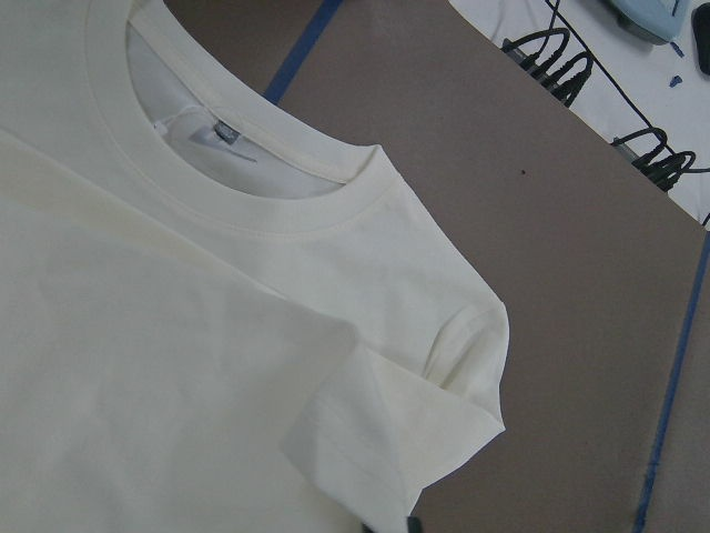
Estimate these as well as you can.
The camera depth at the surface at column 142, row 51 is 11.2 in.
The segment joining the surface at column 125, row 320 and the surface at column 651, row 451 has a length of 15.9 in.
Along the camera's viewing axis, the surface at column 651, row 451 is 16.3 in out.
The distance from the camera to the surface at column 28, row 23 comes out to 10.2 in.
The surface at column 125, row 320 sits 10.2 in from the camera.
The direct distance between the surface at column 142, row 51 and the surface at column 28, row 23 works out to 2.1 in.
